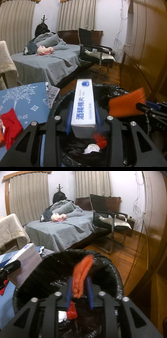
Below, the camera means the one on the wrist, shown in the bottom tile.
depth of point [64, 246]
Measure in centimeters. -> Roughly 97.0 centimeters.
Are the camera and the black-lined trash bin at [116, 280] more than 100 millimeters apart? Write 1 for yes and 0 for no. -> 1
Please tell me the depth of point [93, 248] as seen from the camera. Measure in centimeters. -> Maybe 135.7 centimeters.
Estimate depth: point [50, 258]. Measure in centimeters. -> Close to 31.7 centimeters.
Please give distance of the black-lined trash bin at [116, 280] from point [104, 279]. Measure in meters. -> About 0.050 meters apart.
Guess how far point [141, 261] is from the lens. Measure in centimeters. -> The depth is 33.8 centimeters.
